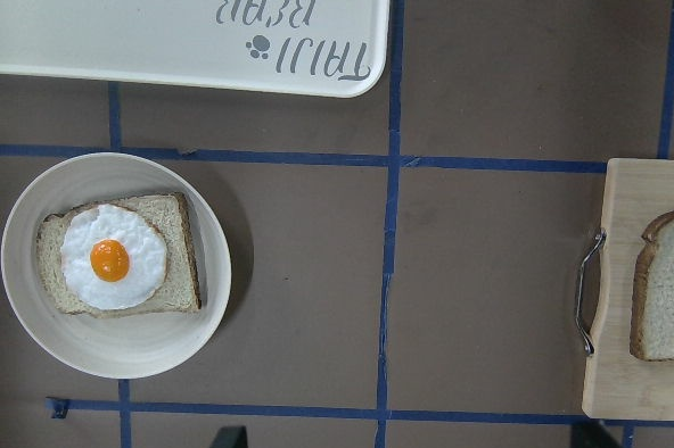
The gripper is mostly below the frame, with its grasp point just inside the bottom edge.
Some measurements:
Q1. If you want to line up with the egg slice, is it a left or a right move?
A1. Left.

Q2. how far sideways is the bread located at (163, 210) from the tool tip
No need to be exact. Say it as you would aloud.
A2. Left: one hundred eighty-seven millimetres.

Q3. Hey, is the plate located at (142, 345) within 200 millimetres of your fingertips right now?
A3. No.

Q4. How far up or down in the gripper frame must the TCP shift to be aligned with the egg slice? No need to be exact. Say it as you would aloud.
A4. Up: twenty-one millimetres.

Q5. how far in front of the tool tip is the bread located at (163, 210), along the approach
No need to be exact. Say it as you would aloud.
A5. Three hundred two millimetres.

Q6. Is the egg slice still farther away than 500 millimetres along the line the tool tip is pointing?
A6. No.

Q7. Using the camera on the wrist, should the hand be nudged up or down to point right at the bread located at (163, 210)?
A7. Up.

